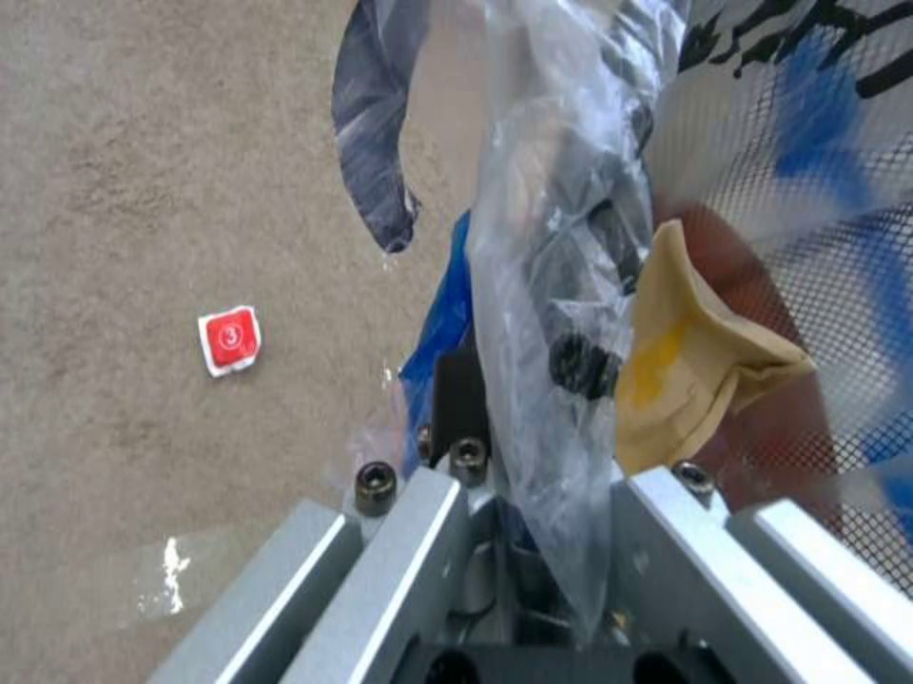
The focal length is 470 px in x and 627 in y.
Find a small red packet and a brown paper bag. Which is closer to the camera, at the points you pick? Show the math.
Small red packet: at (230, 340), depth: about 40.7 cm
Brown paper bag: at (695, 360), depth: about 18.2 cm
Comparison: 18.2 < 40.7
Closer: brown paper bag
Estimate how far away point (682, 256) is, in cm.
16.7
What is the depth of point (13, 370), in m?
0.358
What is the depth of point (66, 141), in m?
0.421
